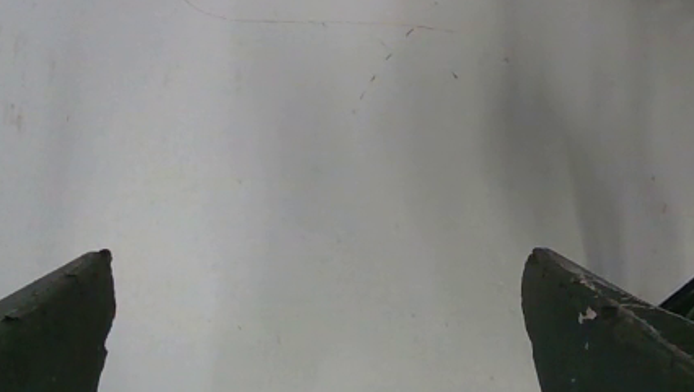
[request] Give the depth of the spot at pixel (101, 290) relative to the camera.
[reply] 14.0 centimeters
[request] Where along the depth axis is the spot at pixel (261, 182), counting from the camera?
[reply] 35.2 centimeters
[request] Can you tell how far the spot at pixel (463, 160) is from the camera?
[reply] 37.9 centimeters
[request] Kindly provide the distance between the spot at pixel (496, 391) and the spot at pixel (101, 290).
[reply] 27.1 centimeters
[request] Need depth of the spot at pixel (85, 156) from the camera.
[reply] 33.5 centimeters
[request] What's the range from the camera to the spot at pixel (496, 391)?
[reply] 36.6 centimeters
